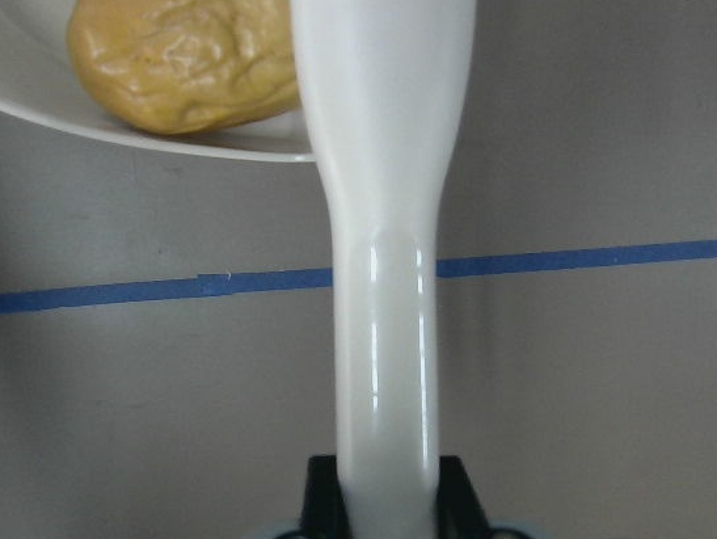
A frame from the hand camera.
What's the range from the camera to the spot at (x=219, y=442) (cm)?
32.2
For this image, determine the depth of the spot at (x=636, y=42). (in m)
0.311
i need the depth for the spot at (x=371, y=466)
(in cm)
14.0
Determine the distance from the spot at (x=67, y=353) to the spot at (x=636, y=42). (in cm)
32.9
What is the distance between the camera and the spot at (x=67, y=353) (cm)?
30.3
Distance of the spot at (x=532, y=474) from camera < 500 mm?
yes
